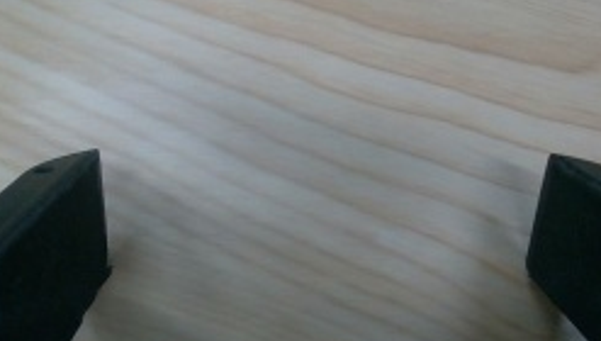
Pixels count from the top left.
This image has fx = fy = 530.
[INFO] larger camera distance the point at (439, 232) or the point at (568, 242): The point at (439, 232)
[INFO] larger camera distance the point at (363, 196) or the point at (98, 205): The point at (363, 196)
[INFO] larger camera distance the point at (122, 32) or the point at (188, 256): The point at (122, 32)
[INFO] camera depth of the point at (273, 230): 105 mm
